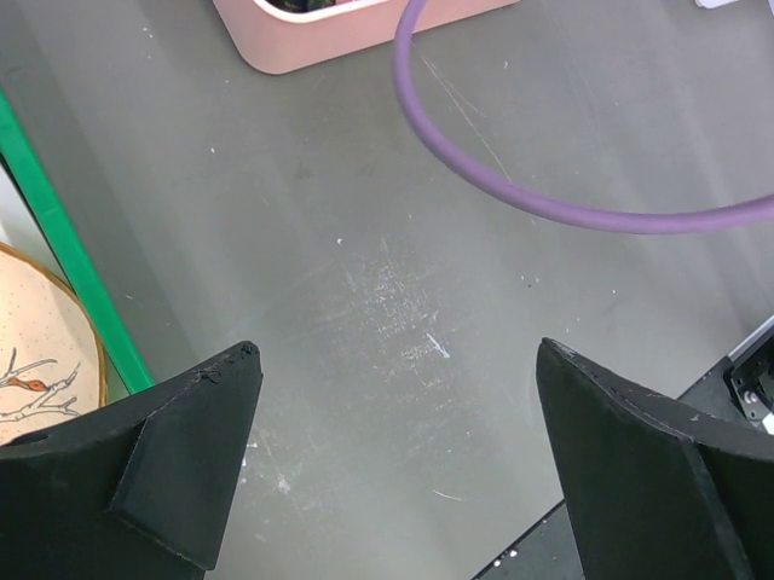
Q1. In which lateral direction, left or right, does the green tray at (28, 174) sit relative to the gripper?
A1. Left.

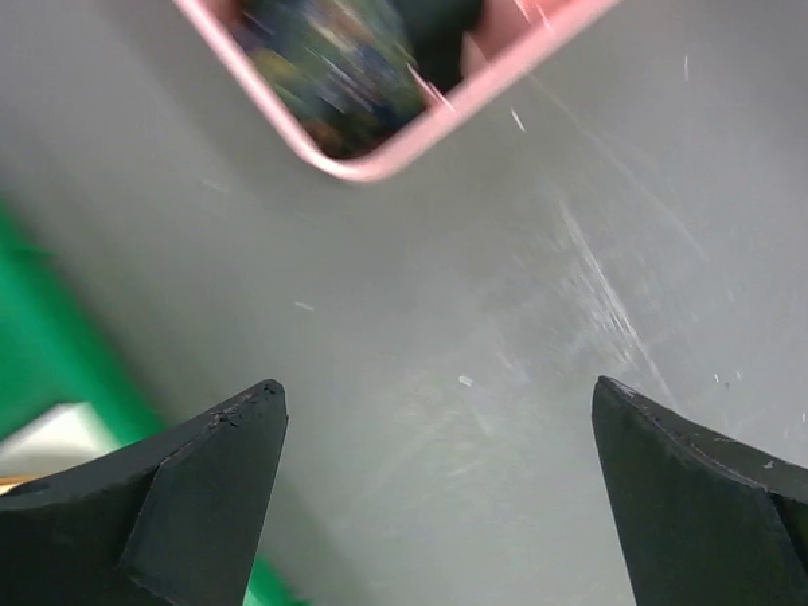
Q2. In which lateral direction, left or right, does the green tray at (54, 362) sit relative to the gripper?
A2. Left.

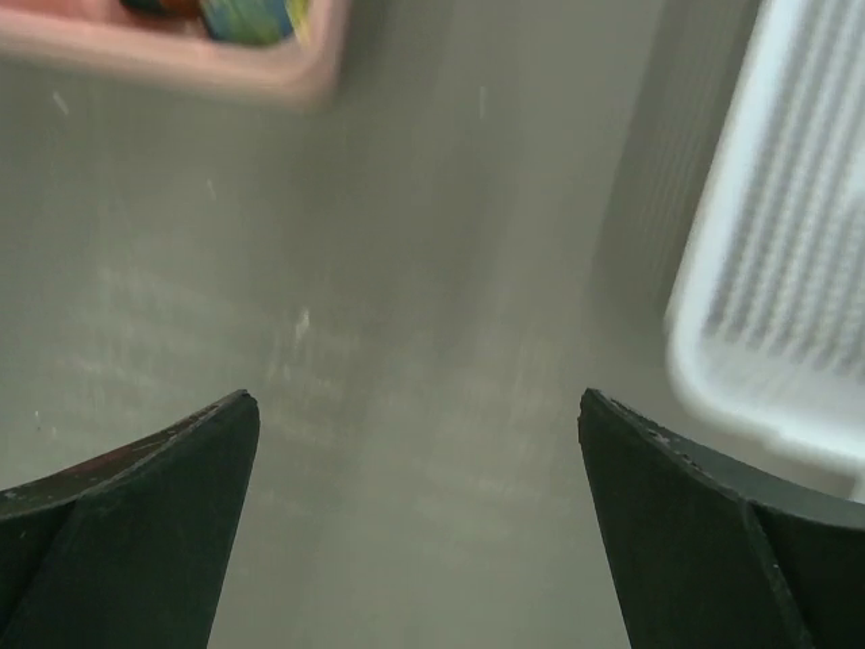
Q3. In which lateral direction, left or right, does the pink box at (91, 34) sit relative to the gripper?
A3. Left.

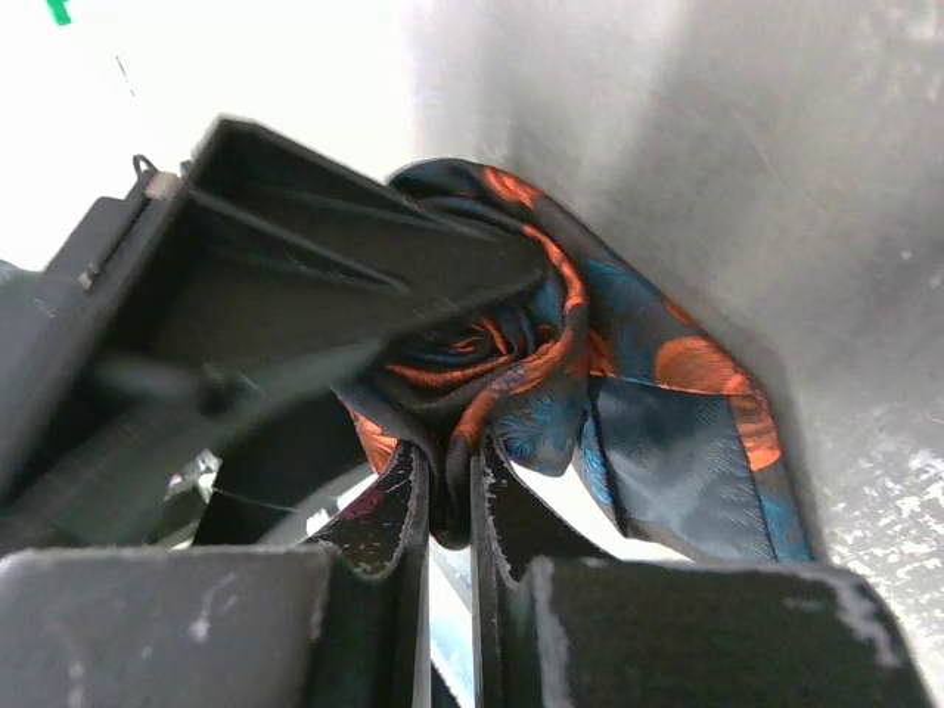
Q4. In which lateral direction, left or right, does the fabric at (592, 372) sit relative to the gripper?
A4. Right.

